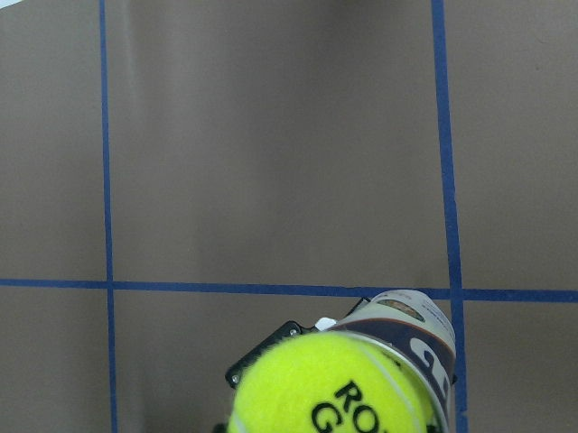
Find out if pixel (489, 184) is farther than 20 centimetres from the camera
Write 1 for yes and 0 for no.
1
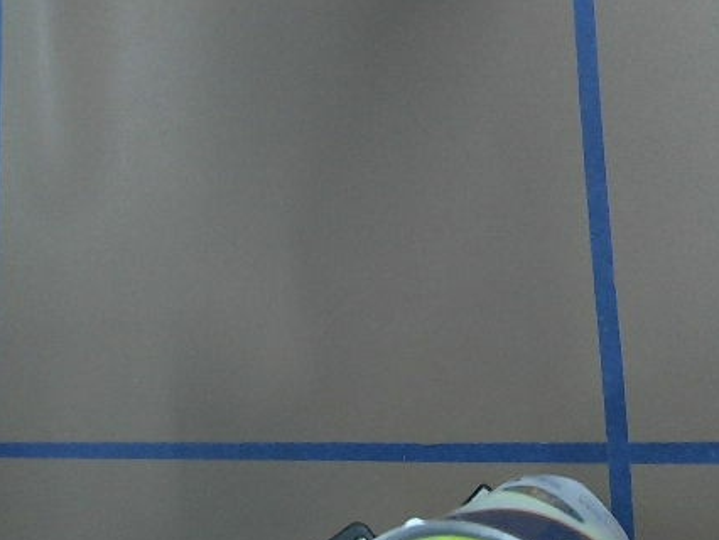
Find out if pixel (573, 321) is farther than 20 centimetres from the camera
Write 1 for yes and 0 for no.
1
